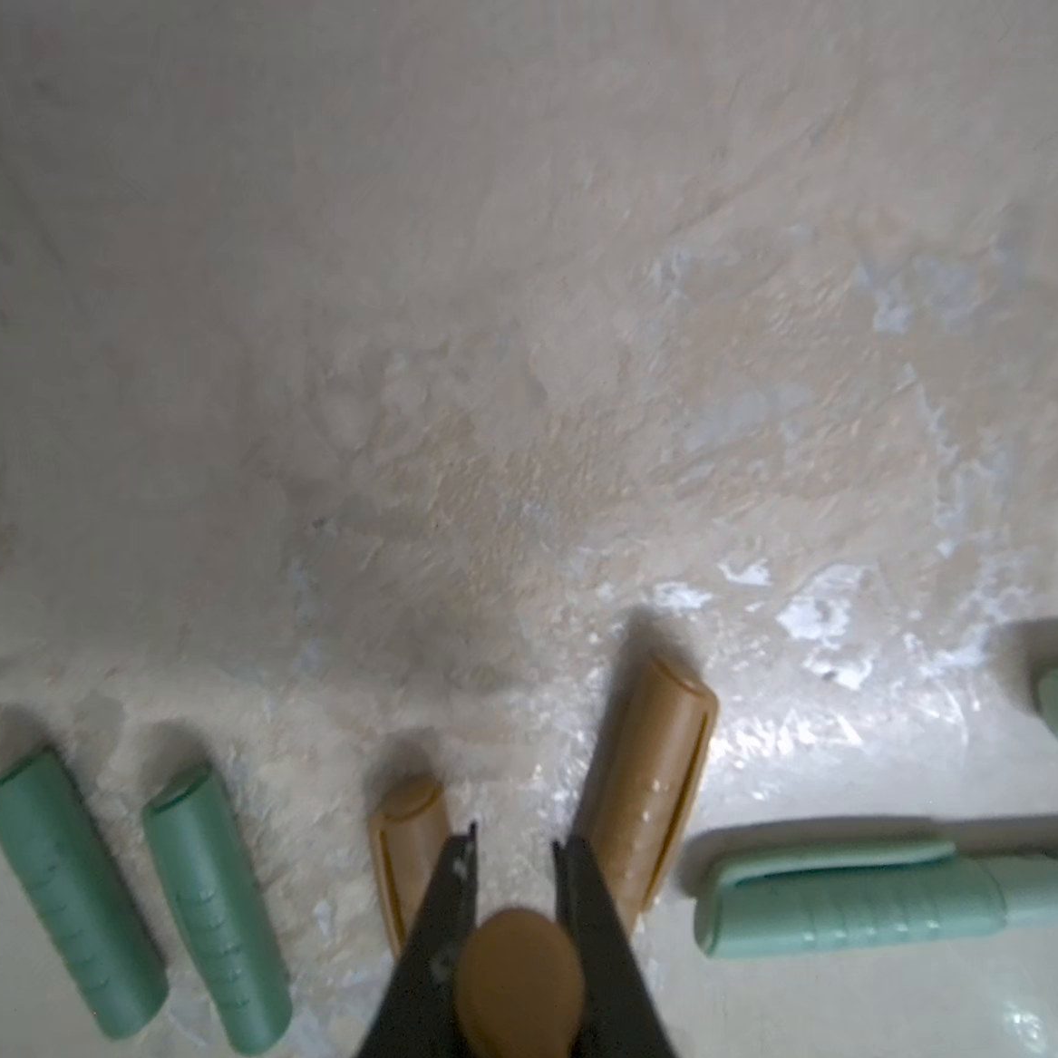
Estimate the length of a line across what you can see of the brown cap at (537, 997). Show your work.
Physical span ≈ 1.3 cm
Edge pixels: (454, 997), (584, 997)
Span in the image = 584 − 454 = 130 px
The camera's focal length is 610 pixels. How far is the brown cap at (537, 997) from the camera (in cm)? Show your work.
Depth = focal length × physical span ÷ span in the image = 610 × 1.3 ÷ 130 = 6.1 cm
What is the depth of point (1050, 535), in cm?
11.1
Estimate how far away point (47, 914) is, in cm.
11.5
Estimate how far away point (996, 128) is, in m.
0.094
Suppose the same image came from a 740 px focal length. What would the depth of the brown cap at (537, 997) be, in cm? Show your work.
Depth = focal length × physical span ÷ span in the image = 740 × 1.3 ÷ 130 = 7.4 cm
